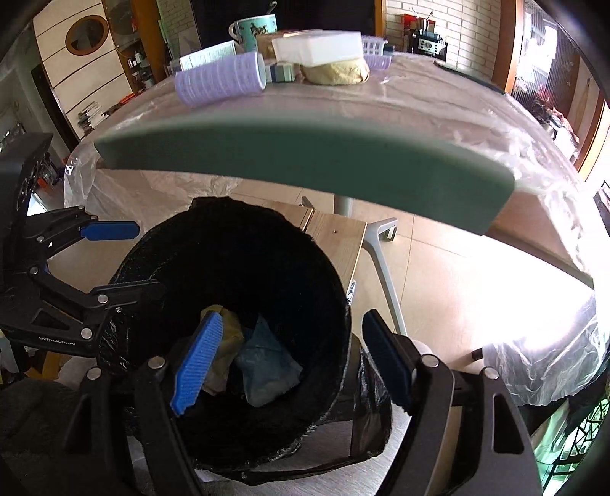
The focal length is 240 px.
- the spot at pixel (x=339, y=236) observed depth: 49.6 centimeters.
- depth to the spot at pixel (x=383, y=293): 88.3 centimeters.
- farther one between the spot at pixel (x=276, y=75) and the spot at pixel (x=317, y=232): The spot at pixel (x=317, y=232).
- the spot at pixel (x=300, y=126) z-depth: 8.7 centimeters.
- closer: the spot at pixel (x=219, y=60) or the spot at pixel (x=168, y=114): The spot at pixel (x=219, y=60).
